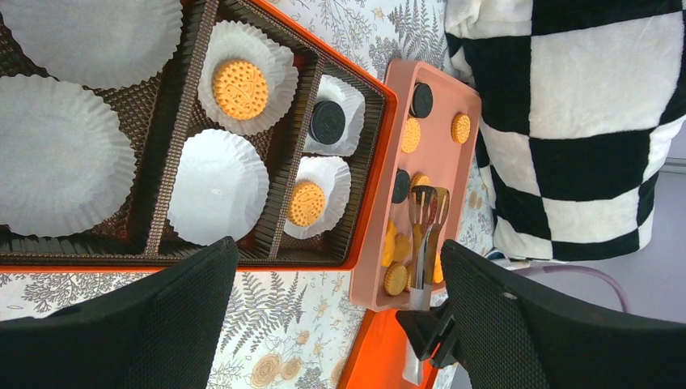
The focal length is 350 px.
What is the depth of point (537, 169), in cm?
58.5
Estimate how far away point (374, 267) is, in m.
0.452
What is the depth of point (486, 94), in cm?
55.5
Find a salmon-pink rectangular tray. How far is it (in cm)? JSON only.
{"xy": [442, 157], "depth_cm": 56.1}
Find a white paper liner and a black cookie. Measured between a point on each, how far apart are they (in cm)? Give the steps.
White paper liner: pixel (239, 42), depth ≈ 28.1 cm
Black cookie: pixel (327, 125), depth ≈ 36.8 cm
Gap in the image plane ≈ 8.3 cm
Depth gap = 36.8 - 28.1 = 8.7 cm
Distance = √(gap in the image plane² + depth gap²) = √(8.3² + 8.7²) = 12.0 cm
